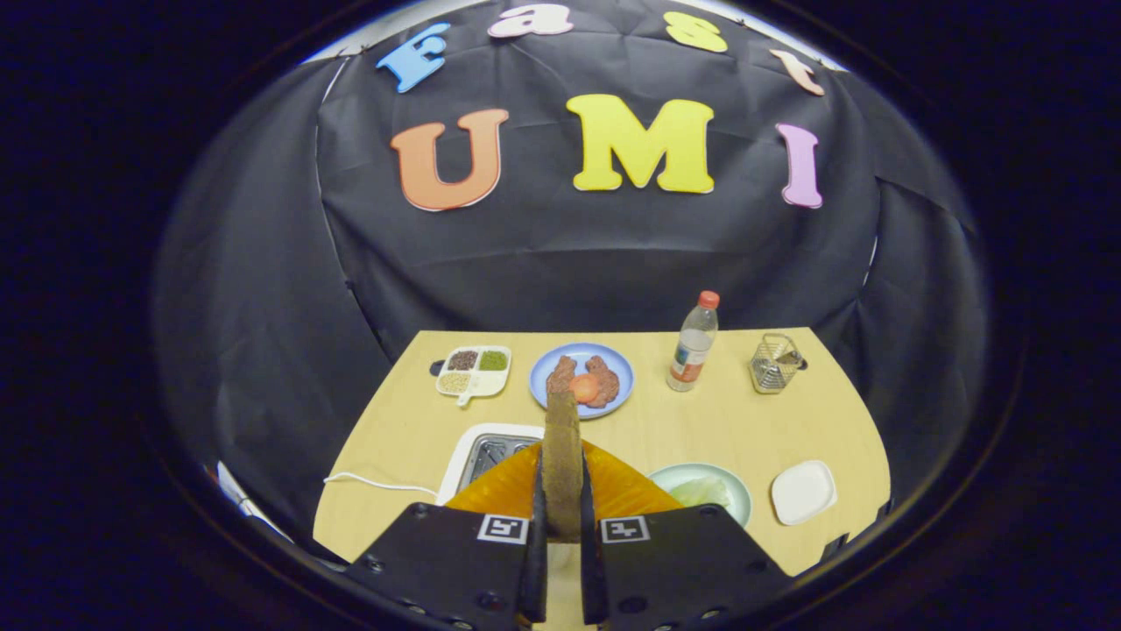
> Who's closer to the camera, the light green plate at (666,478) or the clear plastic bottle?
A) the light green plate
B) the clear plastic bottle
A) the light green plate
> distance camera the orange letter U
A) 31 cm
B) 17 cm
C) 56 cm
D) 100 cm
C) 56 cm
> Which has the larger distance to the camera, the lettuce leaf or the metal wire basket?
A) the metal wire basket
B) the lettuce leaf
A) the metal wire basket
